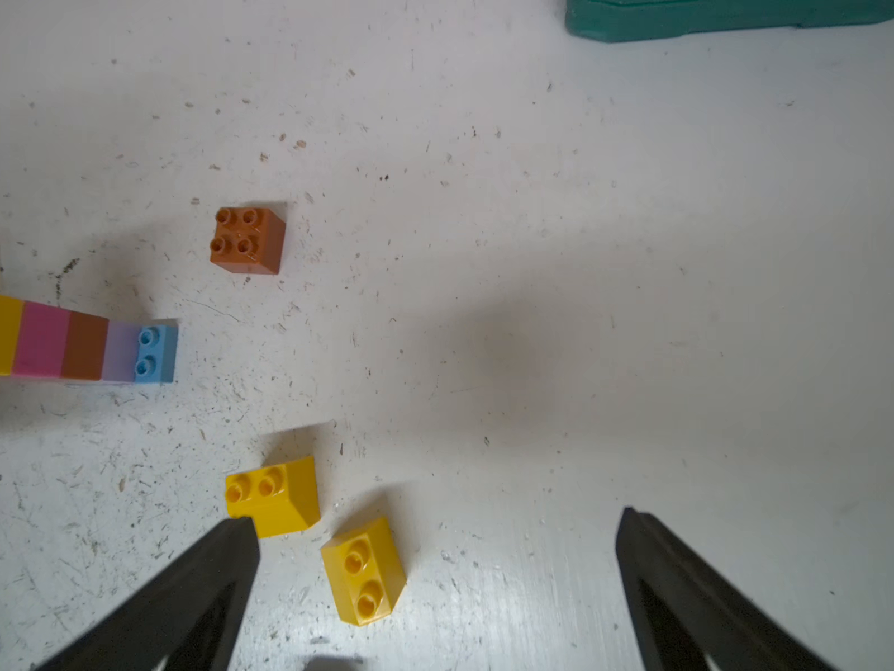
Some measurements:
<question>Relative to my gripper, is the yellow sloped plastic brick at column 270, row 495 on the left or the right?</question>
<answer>Left</answer>
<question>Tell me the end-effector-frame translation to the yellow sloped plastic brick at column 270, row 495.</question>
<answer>7.4 cm to the left, then 5.4 cm down, then 6.0 cm forward</answer>
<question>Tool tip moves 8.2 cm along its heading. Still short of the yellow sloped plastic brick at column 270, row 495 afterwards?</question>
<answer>No</answer>
